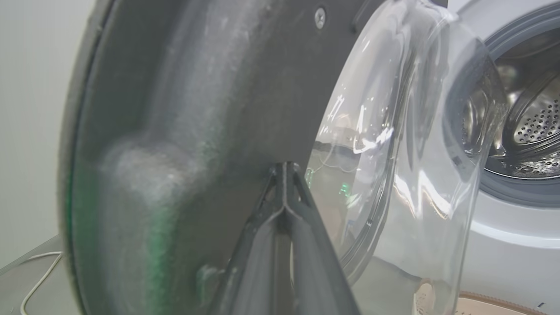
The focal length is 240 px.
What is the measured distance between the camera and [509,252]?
0.462 meters

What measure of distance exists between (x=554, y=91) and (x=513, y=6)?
1.550ft

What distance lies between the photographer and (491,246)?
476mm

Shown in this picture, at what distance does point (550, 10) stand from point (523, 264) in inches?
18.60

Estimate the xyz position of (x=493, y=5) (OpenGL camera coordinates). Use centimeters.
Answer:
(32.2, 23.1, -33.6)

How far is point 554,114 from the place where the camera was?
604 millimetres

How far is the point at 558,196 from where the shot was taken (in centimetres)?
39.5

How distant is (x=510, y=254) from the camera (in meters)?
0.463

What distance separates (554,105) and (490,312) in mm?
581

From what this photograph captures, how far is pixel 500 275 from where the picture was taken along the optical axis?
49.4 cm

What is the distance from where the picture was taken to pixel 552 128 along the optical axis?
617mm

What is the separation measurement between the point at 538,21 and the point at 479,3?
3.39 inches

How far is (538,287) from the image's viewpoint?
46.3cm

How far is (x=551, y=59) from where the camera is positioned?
56.2cm

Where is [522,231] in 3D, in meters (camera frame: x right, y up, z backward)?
(0.481, -0.149, -0.446)

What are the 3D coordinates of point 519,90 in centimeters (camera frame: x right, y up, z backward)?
(67.4, 19.1, -63.2)
